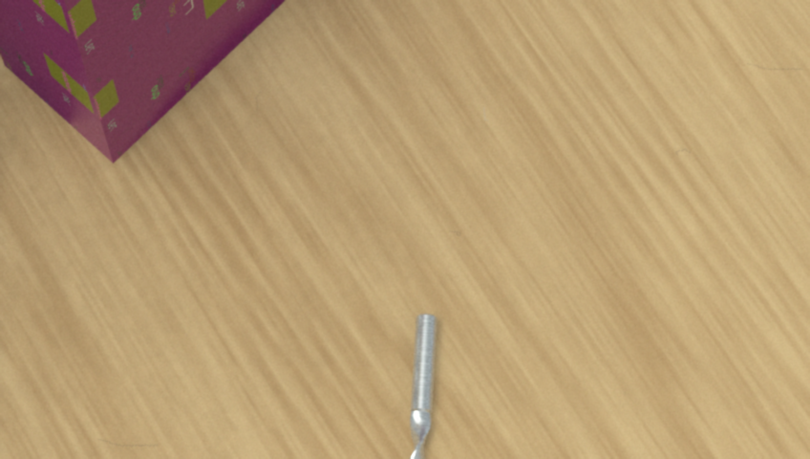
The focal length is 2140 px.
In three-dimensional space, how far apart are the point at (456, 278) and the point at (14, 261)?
It's about 6.3 in.
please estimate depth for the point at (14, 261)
30.4 in, roughly.
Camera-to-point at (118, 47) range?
Its depth is about 28.3 in.
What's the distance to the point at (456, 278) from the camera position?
It's about 30.4 in away.
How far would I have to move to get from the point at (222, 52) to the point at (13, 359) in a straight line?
~5.4 in
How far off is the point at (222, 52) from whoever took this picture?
Maybe 31.3 in.
